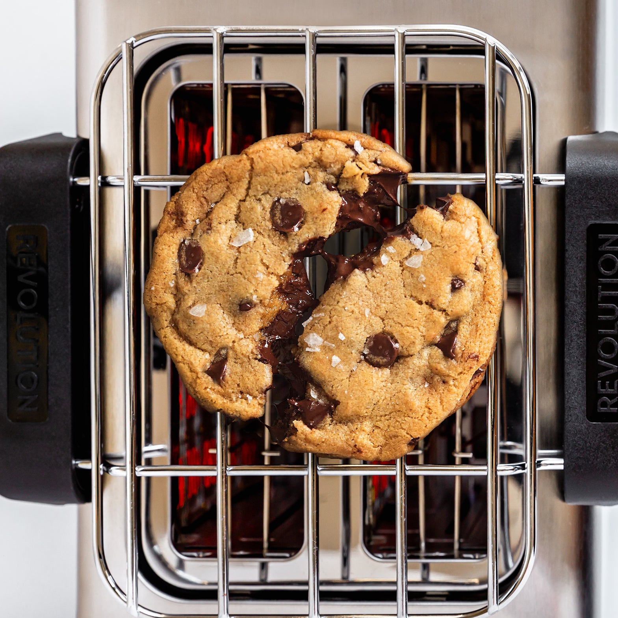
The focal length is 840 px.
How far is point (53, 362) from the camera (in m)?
0.250
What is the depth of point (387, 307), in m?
0.232
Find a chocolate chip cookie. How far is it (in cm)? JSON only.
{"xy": [258, 261], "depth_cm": 23.2}
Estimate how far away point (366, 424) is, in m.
0.236
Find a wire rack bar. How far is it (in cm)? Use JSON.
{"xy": [127, 333], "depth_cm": 24.1}
